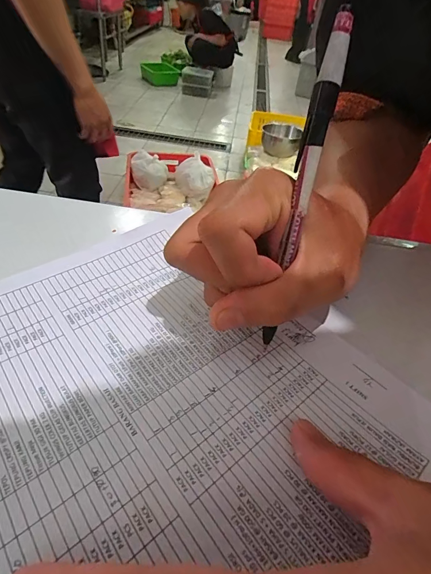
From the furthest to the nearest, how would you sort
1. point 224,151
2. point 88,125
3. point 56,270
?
point 224,151 → point 88,125 → point 56,270

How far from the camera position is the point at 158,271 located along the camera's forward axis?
8.77 inches

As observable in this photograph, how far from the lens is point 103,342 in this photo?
17.9 centimetres

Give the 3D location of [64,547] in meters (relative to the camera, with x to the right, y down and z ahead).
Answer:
(-0.051, 0.087, 0.118)

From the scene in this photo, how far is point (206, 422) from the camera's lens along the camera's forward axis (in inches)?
6.14

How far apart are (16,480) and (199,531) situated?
7.0cm

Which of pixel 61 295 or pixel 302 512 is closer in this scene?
pixel 302 512

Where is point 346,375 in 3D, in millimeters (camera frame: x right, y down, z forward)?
(67, 45, 183)

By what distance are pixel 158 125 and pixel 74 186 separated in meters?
1.917

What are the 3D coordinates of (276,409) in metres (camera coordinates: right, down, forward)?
(0.028, 0.056, 0.164)

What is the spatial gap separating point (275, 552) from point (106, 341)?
11.4 cm

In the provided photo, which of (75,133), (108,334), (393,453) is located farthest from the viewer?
(75,133)

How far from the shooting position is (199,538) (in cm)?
12.5

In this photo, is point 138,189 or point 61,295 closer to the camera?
point 61,295

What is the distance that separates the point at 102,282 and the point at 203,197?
1381 mm

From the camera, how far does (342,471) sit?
122 mm

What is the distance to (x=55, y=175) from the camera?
96.1 centimetres

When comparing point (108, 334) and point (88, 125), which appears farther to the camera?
point (88, 125)

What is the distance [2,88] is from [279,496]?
912 mm

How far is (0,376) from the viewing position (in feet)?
0.515

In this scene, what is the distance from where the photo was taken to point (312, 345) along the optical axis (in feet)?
0.639

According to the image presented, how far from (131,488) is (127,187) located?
60.78 inches

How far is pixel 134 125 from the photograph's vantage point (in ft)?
8.413
